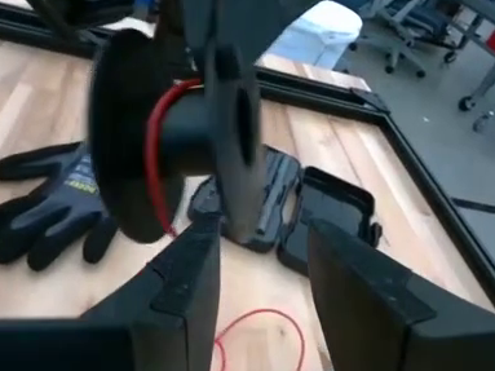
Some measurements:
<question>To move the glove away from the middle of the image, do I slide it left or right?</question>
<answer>Left</answer>
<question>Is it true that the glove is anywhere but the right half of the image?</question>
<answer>Yes</answer>
